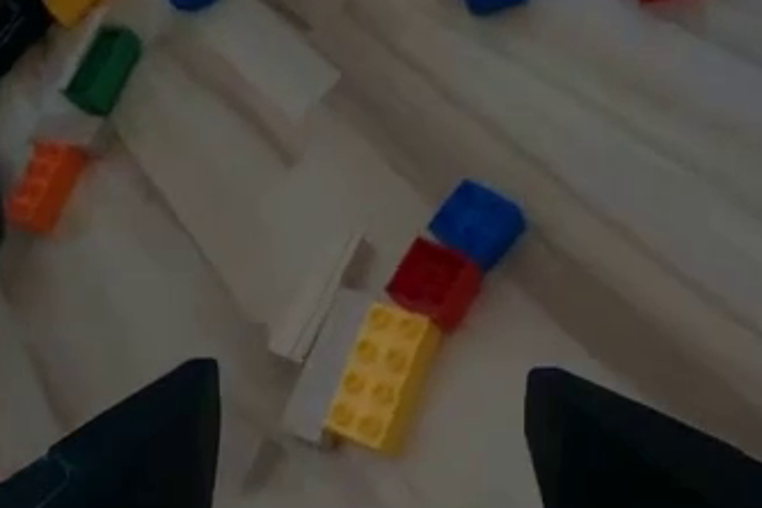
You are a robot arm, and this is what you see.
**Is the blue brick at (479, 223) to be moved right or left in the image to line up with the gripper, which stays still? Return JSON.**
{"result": "left"}

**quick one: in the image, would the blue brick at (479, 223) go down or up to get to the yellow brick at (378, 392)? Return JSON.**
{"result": "down"}

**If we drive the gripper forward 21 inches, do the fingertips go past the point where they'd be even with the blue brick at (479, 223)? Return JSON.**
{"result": true}

